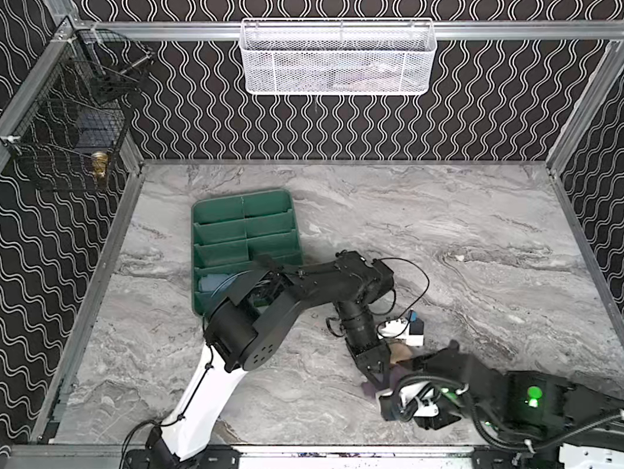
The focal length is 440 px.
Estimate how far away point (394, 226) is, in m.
1.098
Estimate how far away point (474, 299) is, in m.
0.972
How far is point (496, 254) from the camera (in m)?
1.045
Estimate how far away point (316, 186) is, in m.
1.183
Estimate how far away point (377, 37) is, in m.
0.935
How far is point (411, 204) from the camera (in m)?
1.150
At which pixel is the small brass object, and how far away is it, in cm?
(98, 159), 83.1 cm
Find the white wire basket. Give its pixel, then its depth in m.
(275, 62), 0.874 m
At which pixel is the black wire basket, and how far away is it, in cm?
(74, 125), 93.9 cm
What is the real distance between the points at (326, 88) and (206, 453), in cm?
70.4
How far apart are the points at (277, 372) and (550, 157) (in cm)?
95.0
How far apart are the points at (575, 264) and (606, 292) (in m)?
0.108
